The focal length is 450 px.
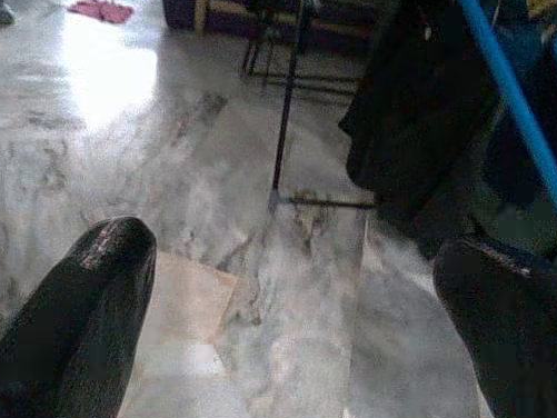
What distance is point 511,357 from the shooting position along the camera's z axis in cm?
7.5

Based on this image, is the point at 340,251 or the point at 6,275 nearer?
the point at 6,275

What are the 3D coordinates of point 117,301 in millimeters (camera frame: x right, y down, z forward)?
(-27, 16, 75)

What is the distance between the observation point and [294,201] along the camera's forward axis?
1.306m

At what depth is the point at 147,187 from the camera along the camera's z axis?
3.983ft

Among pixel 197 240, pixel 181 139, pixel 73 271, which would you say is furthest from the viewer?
pixel 181 139

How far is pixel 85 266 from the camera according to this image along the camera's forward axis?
7.3 centimetres

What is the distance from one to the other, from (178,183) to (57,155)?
0.339 metres

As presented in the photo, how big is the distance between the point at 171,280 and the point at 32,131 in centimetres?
65.7

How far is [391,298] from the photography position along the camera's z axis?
3.658 ft

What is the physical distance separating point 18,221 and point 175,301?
418 mm

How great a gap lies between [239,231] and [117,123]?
0.559 metres

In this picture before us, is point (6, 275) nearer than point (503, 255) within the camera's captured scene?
No

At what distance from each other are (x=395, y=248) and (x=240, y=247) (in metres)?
0.433

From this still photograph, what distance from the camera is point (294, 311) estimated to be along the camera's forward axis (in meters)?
1.021

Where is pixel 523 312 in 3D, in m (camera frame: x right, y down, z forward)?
(0.040, 0.017, 0.074)

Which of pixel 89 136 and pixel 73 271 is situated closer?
pixel 73 271

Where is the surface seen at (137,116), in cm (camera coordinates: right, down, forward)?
(-45.3, -29.6, 145.2)

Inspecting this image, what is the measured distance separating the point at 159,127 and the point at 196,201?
14.02 inches

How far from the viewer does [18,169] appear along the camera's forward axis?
1.158 metres

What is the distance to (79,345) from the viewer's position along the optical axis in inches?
2.42

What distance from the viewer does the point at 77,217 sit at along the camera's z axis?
1.080 m

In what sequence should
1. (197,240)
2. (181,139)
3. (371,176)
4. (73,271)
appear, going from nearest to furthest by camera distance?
(73,271), (371,176), (197,240), (181,139)
